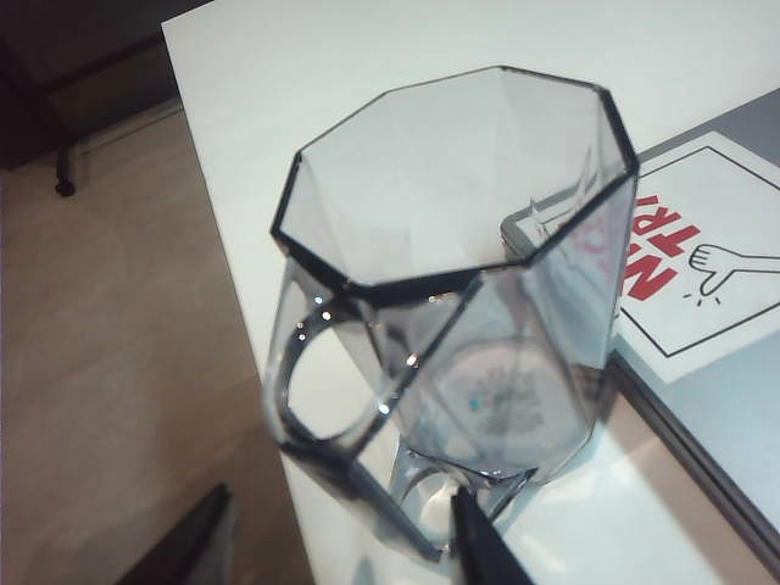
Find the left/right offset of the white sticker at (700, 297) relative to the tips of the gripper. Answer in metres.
0.104 right

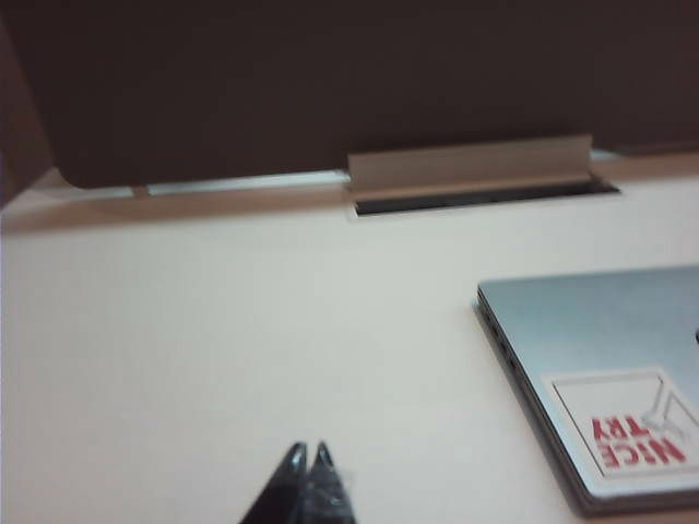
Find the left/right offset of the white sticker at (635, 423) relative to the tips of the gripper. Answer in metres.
0.183 right

